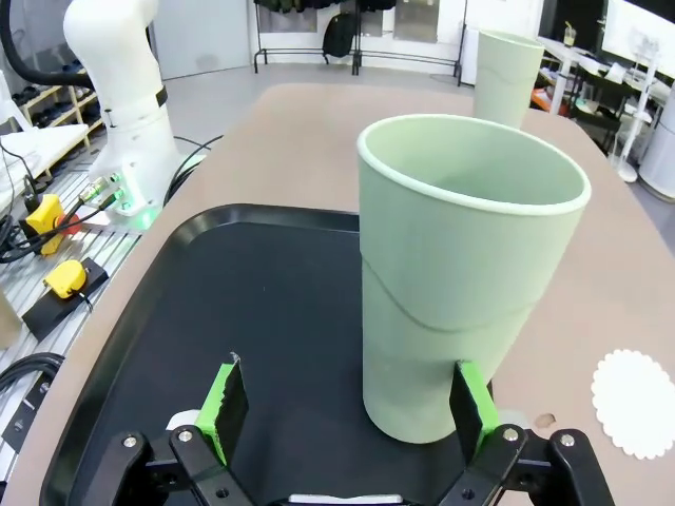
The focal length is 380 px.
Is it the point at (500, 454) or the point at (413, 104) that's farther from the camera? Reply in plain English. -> In terms of distance to the camera, between the point at (500, 454) and the point at (413, 104) the larger belongs to the point at (413, 104).
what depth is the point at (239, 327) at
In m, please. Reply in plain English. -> Seen from the camera, the point at (239, 327) lies at a depth of 0.267 m.
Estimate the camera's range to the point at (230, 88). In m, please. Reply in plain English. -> In this image, the depth of the point at (230, 88) is roughly 3.138 m.
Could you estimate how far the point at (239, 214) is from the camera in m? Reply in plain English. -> The camera is separated from the point at (239, 214) by 0.351 m.
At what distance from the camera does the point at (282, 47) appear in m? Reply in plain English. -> The distance between the lens and the point at (282, 47) is 3.480 m.
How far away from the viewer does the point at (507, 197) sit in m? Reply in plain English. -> In this image, the depth of the point at (507, 197) is roughly 0.158 m.
